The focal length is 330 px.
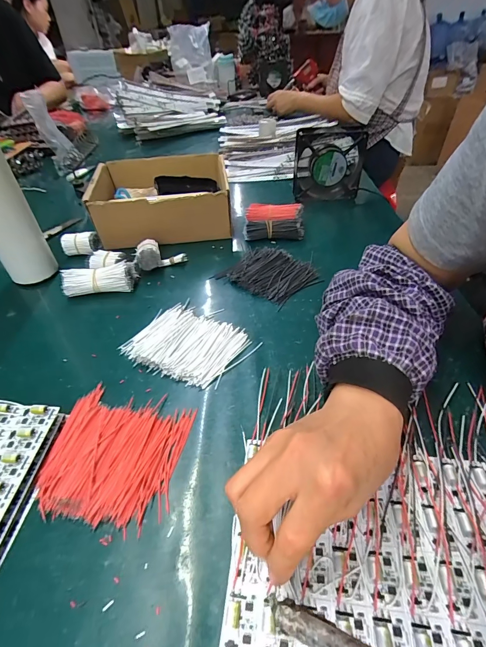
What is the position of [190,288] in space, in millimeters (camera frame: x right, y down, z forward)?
(-74, -49, 468)

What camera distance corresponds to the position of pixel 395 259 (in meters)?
0.332

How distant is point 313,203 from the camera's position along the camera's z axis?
62.7 cm

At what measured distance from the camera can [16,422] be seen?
11.68 inches

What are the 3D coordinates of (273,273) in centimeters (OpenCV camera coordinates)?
(4.3, -7.1, 46.3)

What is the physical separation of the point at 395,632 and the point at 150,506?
0.597 feet

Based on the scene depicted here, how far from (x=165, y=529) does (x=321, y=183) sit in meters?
0.595

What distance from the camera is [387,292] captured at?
0.303 meters

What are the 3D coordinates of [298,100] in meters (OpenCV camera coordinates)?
(0.190, -0.760, 1.124)

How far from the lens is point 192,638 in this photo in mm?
202

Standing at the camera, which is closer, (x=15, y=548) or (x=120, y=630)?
(x=120, y=630)

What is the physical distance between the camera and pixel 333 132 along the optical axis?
575 mm

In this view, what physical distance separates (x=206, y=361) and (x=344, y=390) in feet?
0.525

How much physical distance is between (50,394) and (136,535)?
0.176 metres

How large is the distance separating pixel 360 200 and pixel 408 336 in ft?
1.445

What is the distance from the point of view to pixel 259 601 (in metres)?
0.214

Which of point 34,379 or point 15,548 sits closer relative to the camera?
point 15,548

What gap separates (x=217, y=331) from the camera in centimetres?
38.9

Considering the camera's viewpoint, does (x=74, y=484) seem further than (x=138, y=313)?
No

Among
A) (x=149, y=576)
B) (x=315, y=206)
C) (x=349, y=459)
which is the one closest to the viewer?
(x=349, y=459)

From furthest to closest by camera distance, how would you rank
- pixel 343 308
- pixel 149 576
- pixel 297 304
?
1. pixel 297 304
2. pixel 343 308
3. pixel 149 576

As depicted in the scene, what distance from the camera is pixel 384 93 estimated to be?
0.936 m

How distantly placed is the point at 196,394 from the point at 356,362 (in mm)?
163
